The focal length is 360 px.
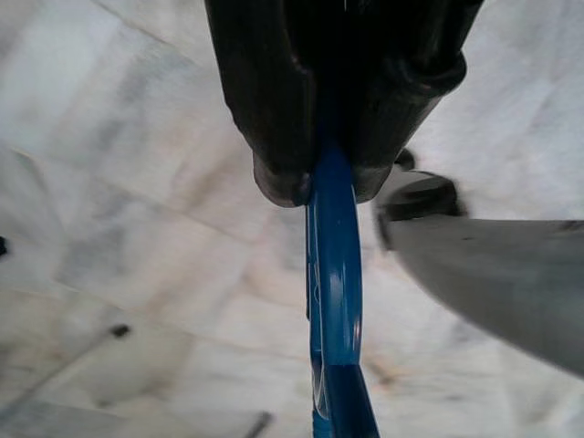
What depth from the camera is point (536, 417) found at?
3.367ft

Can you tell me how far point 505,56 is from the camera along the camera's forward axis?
26.13 inches

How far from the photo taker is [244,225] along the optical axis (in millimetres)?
738

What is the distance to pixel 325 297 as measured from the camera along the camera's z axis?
70 mm

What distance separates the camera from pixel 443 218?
1.037 feet

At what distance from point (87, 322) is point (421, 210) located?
0.803 m

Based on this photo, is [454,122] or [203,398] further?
[203,398]

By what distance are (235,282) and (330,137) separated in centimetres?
74.8

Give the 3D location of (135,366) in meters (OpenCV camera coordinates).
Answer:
(-0.374, 0.343, 0.861)

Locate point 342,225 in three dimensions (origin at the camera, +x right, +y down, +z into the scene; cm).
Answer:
(1.0, 0.0, 6.9)

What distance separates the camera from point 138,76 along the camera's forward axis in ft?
2.072

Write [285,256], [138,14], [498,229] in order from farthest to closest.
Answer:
[285,256], [138,14], [498,229]

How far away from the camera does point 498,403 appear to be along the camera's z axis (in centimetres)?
99.5

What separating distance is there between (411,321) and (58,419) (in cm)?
90.9

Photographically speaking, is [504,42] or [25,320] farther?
[25,320]

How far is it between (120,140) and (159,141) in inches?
2.76

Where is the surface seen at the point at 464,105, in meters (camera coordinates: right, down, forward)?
(0.329, -0.224, 0.685)

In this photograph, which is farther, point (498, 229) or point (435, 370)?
point (435, 370)

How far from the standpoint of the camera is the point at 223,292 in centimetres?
80.5

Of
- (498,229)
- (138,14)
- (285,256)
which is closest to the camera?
(498,229)

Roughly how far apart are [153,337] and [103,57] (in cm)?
59.3

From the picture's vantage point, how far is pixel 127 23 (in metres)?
0.606

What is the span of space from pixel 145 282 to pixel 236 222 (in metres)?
0.257
